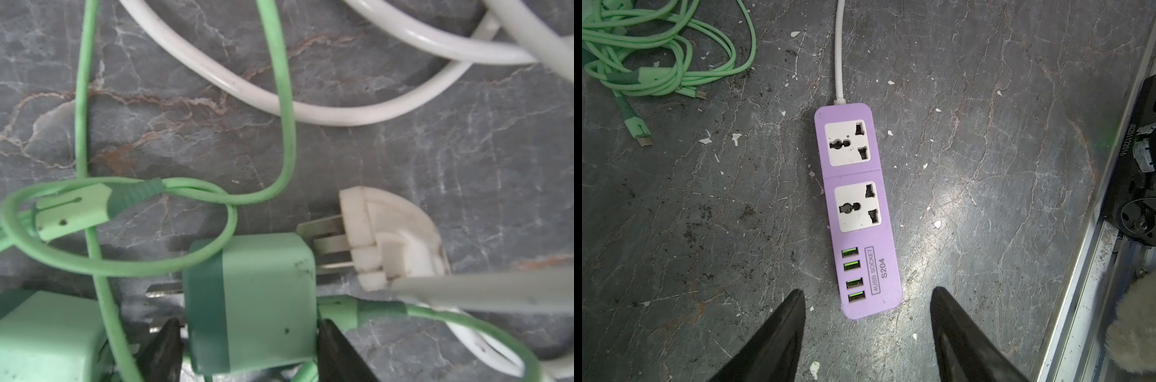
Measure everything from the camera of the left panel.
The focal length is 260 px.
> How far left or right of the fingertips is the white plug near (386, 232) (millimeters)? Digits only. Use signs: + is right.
44
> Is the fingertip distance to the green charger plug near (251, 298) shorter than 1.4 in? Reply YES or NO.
YES.
